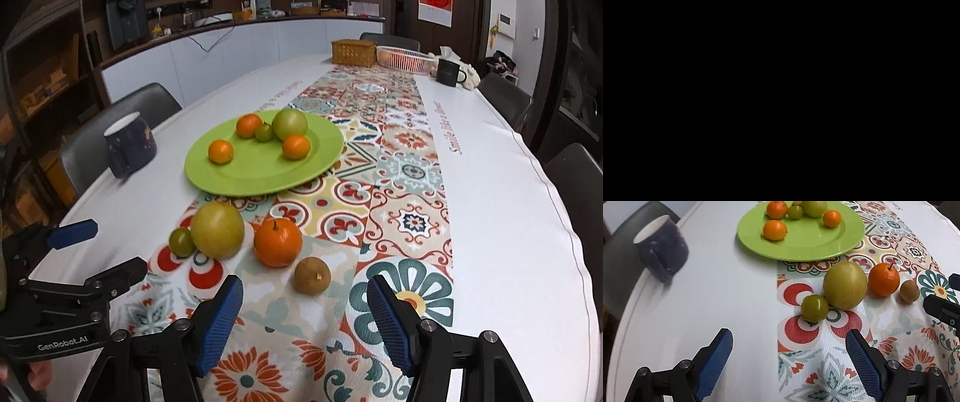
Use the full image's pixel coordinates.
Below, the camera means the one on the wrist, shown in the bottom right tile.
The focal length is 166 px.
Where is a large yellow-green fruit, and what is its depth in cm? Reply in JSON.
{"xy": [845, 285], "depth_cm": 15.2}
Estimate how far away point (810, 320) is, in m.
0.162
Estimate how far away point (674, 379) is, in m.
0.056
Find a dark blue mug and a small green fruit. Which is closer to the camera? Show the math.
Dark blue mug: at (662, 246), depth ≈ 19.4 cm
Small green fruit: at (814, 308), depth ≈ 15.7 cm
Depths: 15.7 < 19.4
Answer: small green fruit
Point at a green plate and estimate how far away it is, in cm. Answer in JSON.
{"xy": [818, 248], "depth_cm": 22.5}
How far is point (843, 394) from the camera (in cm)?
12.3
